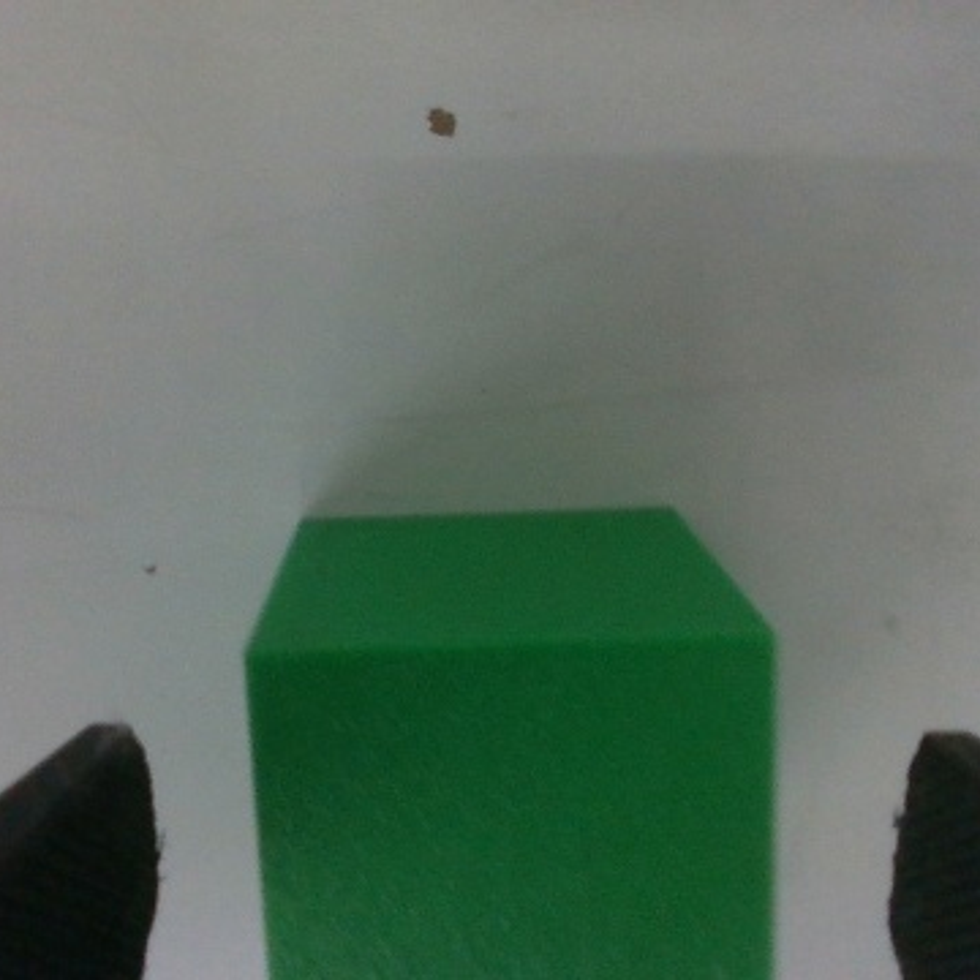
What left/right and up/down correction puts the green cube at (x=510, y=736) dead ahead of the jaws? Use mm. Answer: 2 millimetres left and 7 millimetres up
